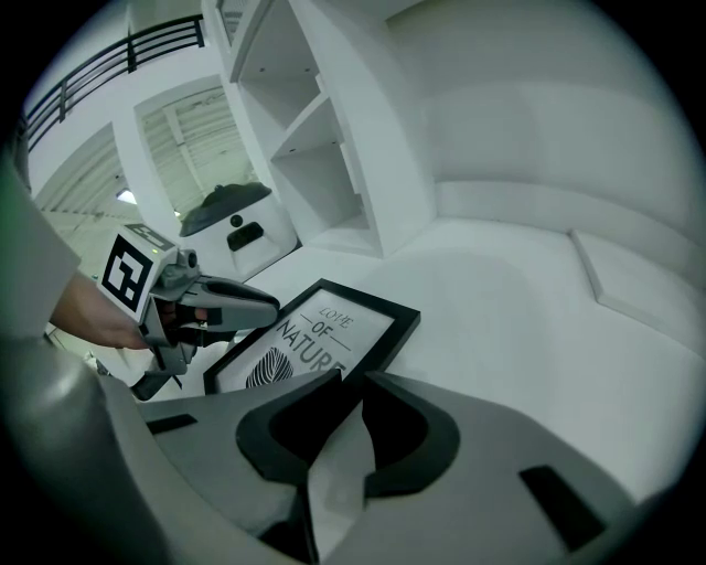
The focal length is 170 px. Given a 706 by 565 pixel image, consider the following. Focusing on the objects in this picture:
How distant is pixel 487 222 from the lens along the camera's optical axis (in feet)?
0.898

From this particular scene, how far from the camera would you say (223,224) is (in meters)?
0.576

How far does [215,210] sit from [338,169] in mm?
539

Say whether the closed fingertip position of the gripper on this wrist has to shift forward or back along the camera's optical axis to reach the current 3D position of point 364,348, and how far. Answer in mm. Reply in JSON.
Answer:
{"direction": "forward", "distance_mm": 31}

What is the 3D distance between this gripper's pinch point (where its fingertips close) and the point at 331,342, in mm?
45

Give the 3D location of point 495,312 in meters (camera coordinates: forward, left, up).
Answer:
(0.130, -0.137, -0.025)

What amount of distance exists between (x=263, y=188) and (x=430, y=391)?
950 millimetres

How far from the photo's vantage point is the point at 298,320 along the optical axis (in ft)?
0.597

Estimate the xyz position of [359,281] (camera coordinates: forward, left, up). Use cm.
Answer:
(24.1, -0.9, 0.7)

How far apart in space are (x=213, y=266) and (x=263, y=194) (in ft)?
1.311

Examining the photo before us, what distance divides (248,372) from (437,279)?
239 mm

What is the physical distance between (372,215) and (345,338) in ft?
0.564

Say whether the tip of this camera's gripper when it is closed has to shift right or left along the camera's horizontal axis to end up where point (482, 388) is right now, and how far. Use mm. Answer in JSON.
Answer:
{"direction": "right", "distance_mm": 98}

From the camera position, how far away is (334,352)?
0.142 metres

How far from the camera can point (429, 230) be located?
0.311 meters

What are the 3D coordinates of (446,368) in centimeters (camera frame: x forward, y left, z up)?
(11.2, -7.2, -6.3)

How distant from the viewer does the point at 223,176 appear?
307.3 centimetres

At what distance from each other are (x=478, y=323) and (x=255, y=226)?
0.836 meters

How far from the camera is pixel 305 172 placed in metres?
0.384

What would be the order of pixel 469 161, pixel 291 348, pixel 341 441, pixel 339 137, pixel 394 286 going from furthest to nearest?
pixel 339 137
pixel 469 161
pixel 394 286
pixel 291 348
pixel 341 441

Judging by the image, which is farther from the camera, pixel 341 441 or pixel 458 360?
pixel 458 360

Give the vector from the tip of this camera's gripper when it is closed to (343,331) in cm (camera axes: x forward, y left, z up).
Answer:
(4.6, 0.2, 1.1)

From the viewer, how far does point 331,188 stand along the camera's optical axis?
45.0cm

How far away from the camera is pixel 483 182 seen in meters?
0.249

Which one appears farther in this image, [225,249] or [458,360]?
[225,249]

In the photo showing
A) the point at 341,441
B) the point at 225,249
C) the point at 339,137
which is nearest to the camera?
the point at 341,441

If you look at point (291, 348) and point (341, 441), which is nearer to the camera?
point (341, 441)
